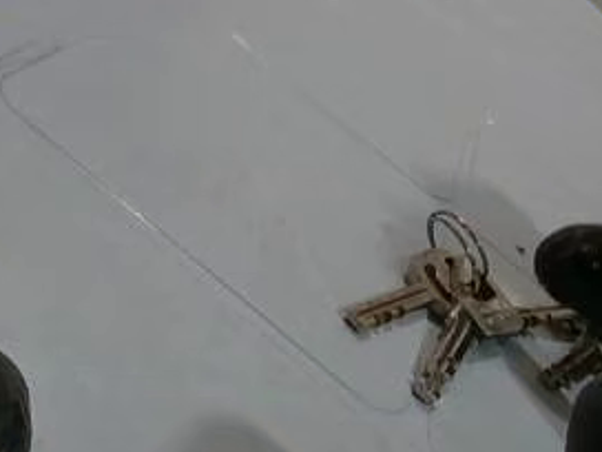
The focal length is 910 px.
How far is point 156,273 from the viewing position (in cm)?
16.4

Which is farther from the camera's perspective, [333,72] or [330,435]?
[333,72]

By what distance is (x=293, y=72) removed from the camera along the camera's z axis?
288 mm

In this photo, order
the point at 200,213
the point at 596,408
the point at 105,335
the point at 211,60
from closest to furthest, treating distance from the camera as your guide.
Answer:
the point at 596,408, the point at 105,335, the point at 200,213, the point at 211,60

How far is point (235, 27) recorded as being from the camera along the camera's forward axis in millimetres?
292

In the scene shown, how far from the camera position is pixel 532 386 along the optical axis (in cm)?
21.2

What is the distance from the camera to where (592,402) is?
0.103 metres

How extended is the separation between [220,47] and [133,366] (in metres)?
0.150

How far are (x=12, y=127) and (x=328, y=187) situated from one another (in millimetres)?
88

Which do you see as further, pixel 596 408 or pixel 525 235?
pixel 525 235

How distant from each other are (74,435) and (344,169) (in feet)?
0.464

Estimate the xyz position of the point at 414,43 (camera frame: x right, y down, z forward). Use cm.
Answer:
(4.9, -7.8, 40.3)

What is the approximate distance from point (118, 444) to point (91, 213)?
0.055 meters

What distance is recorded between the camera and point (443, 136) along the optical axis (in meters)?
0.322

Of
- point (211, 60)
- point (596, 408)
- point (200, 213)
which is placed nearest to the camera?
point (596, 408)

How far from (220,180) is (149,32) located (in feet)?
0.217

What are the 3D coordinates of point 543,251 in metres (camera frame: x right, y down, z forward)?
(0.063, 0.007, 0.238)

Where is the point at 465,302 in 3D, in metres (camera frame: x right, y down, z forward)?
(0.040, 0.019, 0.218)

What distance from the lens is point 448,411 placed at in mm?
183

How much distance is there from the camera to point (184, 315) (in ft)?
0.520

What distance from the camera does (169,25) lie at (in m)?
0.261

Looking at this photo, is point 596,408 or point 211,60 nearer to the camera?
point 596,408

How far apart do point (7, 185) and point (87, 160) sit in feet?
0.078
